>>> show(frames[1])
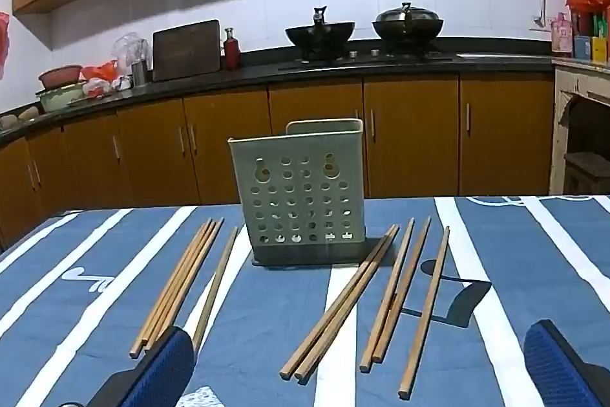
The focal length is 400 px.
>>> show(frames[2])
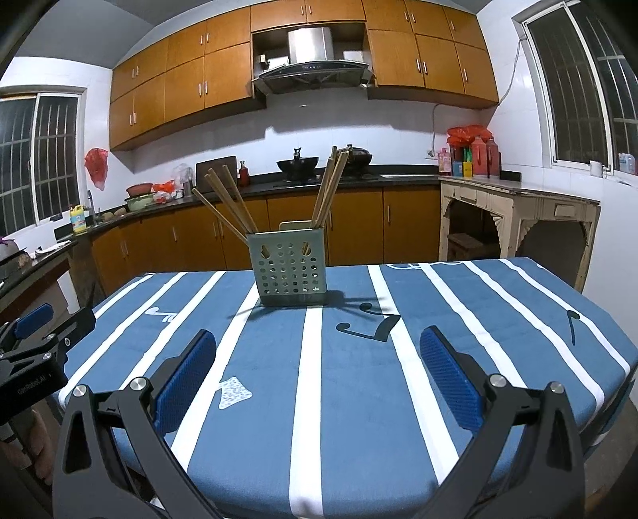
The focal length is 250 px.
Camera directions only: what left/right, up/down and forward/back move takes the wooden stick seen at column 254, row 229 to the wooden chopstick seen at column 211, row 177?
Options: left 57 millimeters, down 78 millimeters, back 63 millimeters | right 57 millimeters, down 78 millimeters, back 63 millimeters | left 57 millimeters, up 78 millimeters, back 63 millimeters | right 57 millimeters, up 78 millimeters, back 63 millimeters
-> left 57 millimeters, up 78 millimeters, back 63 millimeters
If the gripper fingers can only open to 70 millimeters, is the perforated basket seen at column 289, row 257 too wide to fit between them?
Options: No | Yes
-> Yes
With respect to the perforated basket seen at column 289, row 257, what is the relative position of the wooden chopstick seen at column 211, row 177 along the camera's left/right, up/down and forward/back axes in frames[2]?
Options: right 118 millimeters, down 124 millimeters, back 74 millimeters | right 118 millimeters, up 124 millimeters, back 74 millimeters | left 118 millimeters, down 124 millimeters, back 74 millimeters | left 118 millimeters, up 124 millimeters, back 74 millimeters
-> left 118 millimeters, up 124 millimeters, back 74 millimeters
